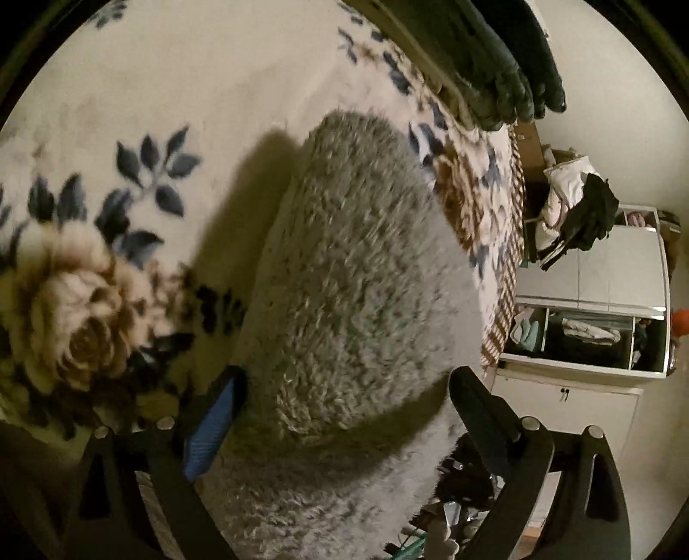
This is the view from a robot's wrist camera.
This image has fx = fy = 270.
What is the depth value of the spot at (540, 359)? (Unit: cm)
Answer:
191cm.
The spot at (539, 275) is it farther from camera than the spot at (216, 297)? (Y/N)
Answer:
Y.
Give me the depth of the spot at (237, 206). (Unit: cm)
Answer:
13cm.
